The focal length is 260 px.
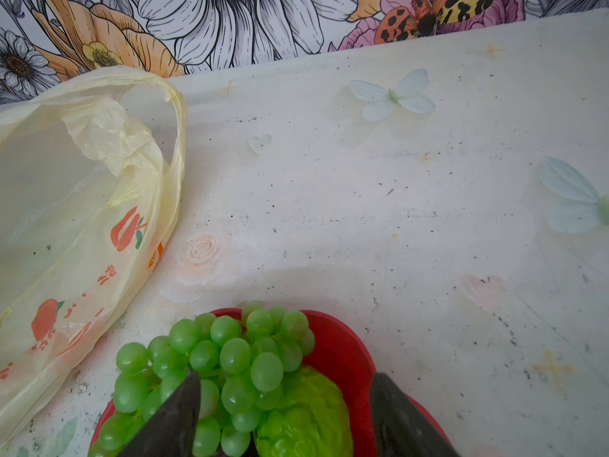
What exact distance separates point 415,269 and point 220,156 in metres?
0.28

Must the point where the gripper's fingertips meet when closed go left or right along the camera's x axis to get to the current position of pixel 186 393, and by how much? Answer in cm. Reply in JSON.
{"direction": "left", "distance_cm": 2.9}

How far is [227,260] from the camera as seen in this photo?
0.28 m

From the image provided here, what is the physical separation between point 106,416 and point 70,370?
0.280 ft

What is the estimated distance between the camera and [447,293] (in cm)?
23.9

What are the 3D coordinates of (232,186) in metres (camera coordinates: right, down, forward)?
(-0.094, -0.049, 0.324)

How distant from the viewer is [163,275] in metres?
0.28

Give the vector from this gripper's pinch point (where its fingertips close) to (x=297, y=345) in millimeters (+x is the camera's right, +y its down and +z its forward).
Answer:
(3, 18, 76)

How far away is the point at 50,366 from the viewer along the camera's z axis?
20.1 cm

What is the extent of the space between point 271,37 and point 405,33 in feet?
0.68

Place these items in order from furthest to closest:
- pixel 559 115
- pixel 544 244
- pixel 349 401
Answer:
1. pixel 559 115
2. pixel 544 244
3. pixel 349 401

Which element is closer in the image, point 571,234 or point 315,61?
point 571,234

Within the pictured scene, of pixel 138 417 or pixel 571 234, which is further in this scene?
pixel 571 234

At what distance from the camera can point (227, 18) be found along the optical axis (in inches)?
15.48

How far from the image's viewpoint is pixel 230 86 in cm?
42.0

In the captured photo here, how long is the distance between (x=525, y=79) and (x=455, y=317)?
0.30 m

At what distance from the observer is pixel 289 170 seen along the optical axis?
32.5cm

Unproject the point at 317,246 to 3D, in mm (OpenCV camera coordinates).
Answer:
(12, 20, 273)

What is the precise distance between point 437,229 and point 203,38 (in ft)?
1.44

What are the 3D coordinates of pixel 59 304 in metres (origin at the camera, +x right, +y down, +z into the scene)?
(-0.286, 0.082, 0.273)

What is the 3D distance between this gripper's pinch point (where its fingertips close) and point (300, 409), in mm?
76

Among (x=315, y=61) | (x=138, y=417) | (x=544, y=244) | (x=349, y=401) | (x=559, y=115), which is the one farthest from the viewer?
(x=315, y=61)

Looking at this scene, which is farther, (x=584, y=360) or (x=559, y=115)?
(x=559, y=115)

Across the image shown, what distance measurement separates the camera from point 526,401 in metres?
0.20

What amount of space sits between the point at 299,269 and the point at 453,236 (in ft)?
0.51

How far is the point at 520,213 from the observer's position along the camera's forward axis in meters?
0.27

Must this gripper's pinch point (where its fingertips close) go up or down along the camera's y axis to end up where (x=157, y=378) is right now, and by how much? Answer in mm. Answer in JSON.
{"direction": "down", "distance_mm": 33}
